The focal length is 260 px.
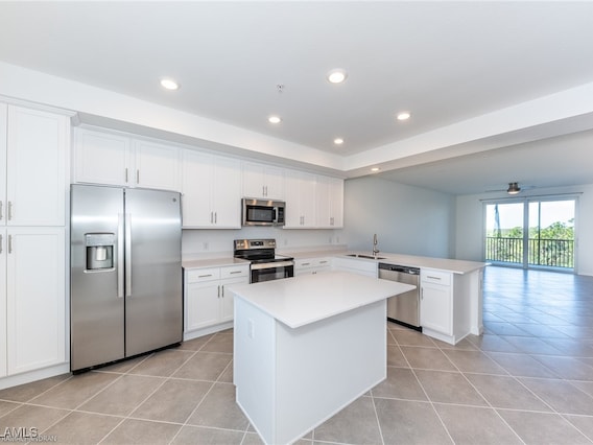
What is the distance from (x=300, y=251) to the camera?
15.5 feet

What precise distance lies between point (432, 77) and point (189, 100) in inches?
90.4

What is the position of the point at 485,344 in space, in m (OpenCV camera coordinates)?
(2.21, 1.42, 2.96)

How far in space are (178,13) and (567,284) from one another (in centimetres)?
861

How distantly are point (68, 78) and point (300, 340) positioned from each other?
9.67ft

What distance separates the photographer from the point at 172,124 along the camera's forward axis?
284 centimetres

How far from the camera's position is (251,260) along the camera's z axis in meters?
3.56

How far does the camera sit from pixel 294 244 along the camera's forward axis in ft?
15.4

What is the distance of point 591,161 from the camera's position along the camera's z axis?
4440 mm

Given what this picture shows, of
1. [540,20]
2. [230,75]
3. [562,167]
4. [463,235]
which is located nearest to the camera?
[540,20]

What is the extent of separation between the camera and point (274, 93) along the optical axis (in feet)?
8.06

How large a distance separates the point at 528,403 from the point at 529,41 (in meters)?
2.63

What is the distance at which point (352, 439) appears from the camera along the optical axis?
5.44ft

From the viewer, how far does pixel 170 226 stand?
2834 mm

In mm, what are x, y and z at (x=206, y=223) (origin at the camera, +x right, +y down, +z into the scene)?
(-1215, 8, 3463)

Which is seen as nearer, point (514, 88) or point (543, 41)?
point (543, 41)

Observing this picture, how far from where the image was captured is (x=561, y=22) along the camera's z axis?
5.07 ft

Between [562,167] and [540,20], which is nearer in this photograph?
[540,20]

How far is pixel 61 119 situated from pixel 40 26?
85 cm

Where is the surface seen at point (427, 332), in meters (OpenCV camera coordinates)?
(1.67, 1.41, 3.25)

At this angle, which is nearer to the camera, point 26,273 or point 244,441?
point 244,441

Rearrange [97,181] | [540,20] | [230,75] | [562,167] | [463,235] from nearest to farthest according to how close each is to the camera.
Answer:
[540,20] → [230,75] → [97,181] → [562,167] → [463,235]

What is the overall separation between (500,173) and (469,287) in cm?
363
